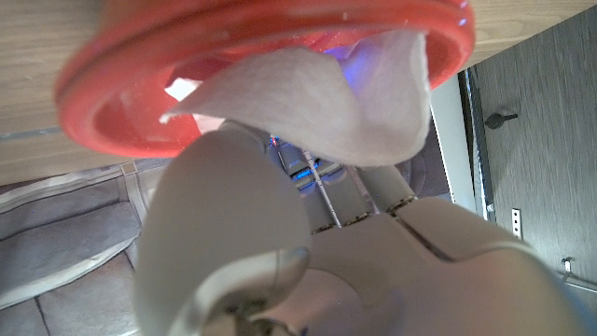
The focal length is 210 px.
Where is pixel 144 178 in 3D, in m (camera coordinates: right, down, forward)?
(-0.334, 0.008, 0.459)

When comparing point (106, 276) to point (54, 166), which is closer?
point (54, 166)

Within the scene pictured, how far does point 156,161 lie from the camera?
1.520ft

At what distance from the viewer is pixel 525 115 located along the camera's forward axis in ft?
3.915

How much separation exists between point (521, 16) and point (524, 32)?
62mm

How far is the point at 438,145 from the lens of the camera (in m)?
0.603

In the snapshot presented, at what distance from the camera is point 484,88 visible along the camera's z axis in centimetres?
136.5

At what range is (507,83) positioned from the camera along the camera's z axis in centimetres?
123.7

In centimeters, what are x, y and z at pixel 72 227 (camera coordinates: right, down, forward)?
(-45.8, 9.9, 42.6)

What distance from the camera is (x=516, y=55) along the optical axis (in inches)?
45.84

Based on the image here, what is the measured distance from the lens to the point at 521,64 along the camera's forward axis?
1.151 m

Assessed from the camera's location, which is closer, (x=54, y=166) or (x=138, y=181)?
(x=54, y=166)

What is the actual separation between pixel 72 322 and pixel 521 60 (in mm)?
2038

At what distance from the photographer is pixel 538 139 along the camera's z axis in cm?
116.4

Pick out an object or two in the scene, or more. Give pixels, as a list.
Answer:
- round red plastic bowl (121, 111)
- white crumpled paper towel (317, 103)

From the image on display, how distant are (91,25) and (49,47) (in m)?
0.029

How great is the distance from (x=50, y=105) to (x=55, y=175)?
385mm

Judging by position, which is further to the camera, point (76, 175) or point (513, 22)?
point (76, 175)
